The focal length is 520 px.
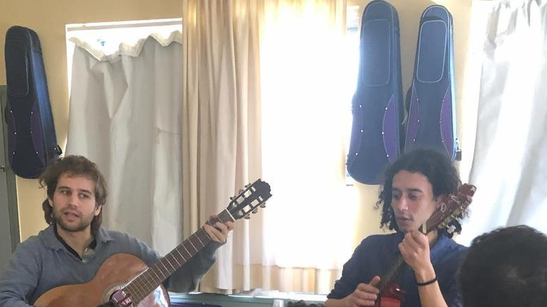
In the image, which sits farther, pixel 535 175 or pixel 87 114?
pixel 87 114

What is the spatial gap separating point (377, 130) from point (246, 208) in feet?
2.26

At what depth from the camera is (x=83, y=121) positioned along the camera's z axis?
2.60 m

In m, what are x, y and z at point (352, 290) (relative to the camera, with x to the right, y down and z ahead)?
(0.25, 0.43, 1.62)

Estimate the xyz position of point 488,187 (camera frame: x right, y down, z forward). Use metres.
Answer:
(0.90, 0.14, 2.15)

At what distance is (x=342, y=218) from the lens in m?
2.33

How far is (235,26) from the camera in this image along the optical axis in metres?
2.36

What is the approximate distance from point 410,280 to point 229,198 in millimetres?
1070

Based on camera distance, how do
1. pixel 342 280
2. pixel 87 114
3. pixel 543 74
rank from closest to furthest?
pixel 342 280 → pixel 543 74 → pixel 87 114

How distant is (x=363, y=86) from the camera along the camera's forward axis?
7.15 ft

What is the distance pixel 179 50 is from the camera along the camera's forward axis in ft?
8.18

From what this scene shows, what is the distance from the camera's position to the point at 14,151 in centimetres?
257

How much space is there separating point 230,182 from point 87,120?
84 centimetres

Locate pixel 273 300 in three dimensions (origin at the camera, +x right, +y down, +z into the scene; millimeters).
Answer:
(-1, 689, 2422)

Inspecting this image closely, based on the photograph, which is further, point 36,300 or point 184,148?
point 184,148

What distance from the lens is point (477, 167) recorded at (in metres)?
2.15

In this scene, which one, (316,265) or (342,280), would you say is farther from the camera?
(316,265)

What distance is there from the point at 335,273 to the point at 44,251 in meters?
1.21

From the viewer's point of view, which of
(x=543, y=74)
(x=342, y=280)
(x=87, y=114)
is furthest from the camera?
(x=87, y=114)

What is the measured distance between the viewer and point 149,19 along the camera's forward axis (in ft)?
8.35

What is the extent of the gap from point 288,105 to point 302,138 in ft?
0.54

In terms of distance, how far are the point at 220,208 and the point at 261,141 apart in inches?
14.2

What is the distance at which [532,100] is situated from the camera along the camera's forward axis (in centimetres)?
213
